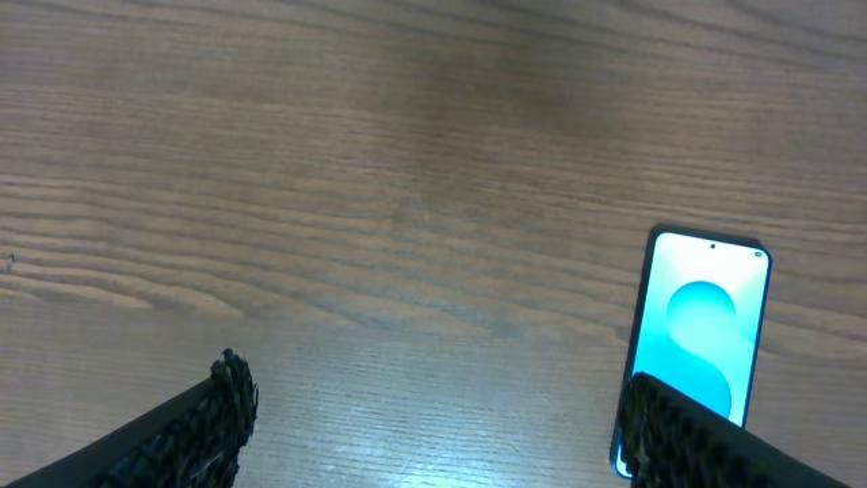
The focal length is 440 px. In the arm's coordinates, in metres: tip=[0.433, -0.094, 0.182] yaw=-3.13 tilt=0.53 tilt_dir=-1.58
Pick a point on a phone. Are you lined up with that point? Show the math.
Phone: pixel (706, 275)
Where the gripper would land: (431, 318)
Gap right in the image: about 0.172 m
Gap up in the image: about 0.028 m
Image right, in the arm's axes = (cos(yaw), sin(yaw)) = (cos(-3.13), sin(-3.13)) = (-1.000, -0.012)
Image up, in the arm's axes = (-sin(yaw), cos(yaw)) = (0.012, -1.000)
Move = gap right * image right + gap up * image up = 0.172 * (-1.000, -0.012) + 0.028 * (0.012, -1.000) = (-0.172, -0.030) m
New position = tip + move = (0.433, -0.094) + (-0.172, -0.030) = (0.261, -0.124) m
Length of the move = sqrt((-0.172)^2 + (-0.030)^2) = 0.175 m
Lined up (within 0.02 m)? 0.175 >= 0.02, so no
